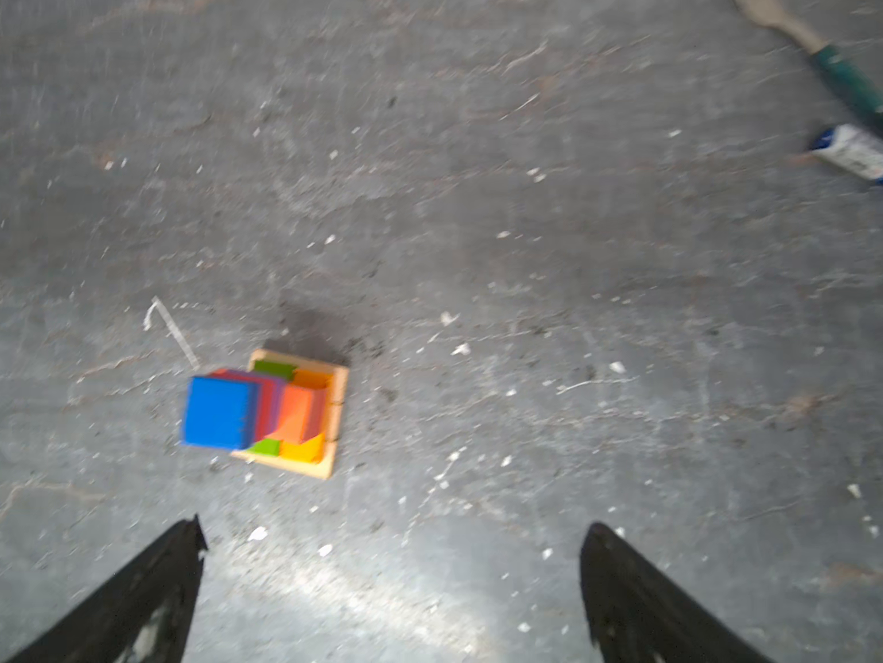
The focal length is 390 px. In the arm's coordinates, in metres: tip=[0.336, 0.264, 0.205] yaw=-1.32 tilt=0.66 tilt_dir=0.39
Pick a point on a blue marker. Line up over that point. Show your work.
Blue marker: at (846, 144)
Spot straight below the gripper: (415, 444)
Offset right in the picture ≈ 0.303 m
Offset up in the picture ≈ 0.193 m
Picture right, in the arm's axes = (cos(yaw), sin(yaw)) = (cos(-1.32), sin(-1.32)) = (0.248, -0.969)
Picture up, in the arm's axes = (-sin(yaw), cos(yaw)) = (0.969, 0.248)
Move = offset right × picture right + offset up × picture up = 0.303 × (0.248, -0.969) + 0.193 × (0.969, 0.248) = (0.262, -0.246) m
Goal = tip + move = (0.336, 0.264) + (0.262, -0.246) = (0.598, 0.018) m
Distance to move = √(0.262² + (-0.246)²) = 0.359 m
Lined up before moving (within 0.02 m)? 0.359 ≥ 0.02, so no
